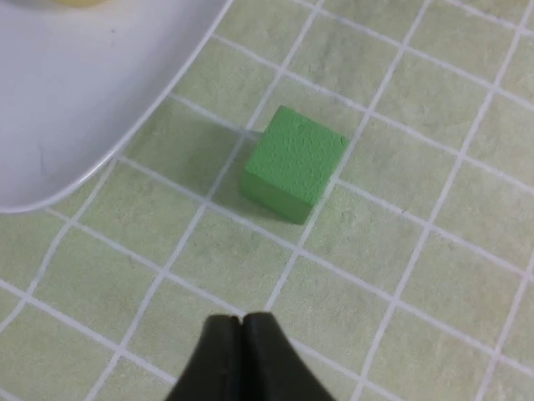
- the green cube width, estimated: 3cm
